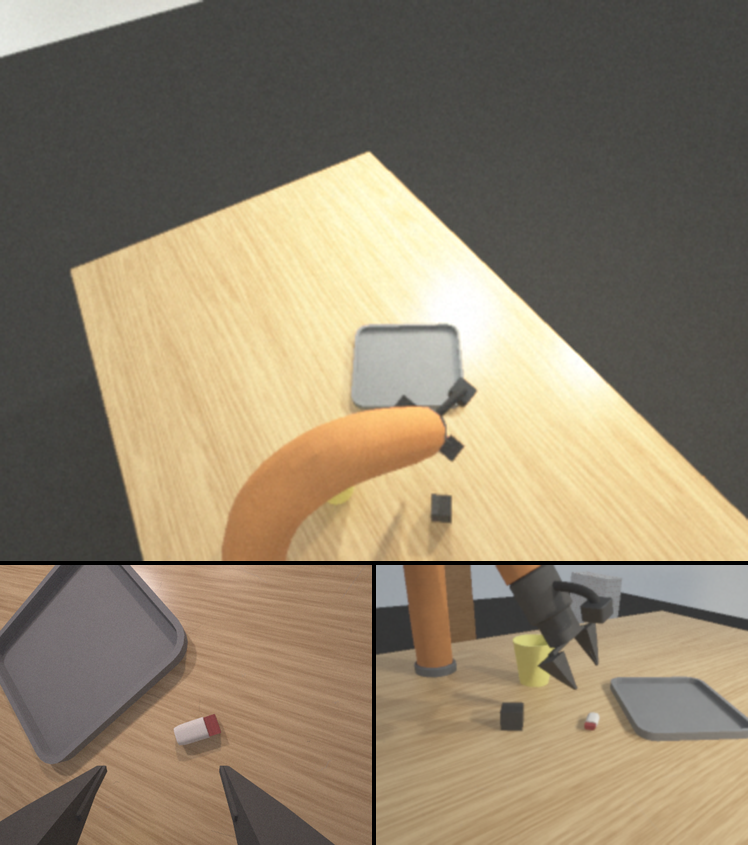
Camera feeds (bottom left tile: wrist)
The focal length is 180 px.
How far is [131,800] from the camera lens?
199mm

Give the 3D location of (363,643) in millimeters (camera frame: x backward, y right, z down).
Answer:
(-163, 151, -52)

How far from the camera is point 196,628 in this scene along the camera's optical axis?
0.199m

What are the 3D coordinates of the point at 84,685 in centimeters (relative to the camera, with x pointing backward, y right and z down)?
(-22.3, -12.7, -2.4)

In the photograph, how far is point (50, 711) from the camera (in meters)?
0.232

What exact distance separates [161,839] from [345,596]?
11.46 inches

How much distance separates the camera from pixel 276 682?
0.577 feet

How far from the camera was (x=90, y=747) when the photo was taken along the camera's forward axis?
0.217 meters

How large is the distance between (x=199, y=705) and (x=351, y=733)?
13.2 centimetres

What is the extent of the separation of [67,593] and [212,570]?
0.190 metres

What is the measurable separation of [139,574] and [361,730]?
0.909ft

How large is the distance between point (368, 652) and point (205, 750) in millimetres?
164

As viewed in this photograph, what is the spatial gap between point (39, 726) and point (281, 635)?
305 mm

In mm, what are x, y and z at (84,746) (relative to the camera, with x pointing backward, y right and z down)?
(-216, -124, 51)

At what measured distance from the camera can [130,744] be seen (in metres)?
0.205

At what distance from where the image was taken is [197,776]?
185 mm

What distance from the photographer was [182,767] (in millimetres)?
189

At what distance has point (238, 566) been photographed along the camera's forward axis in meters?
0.194
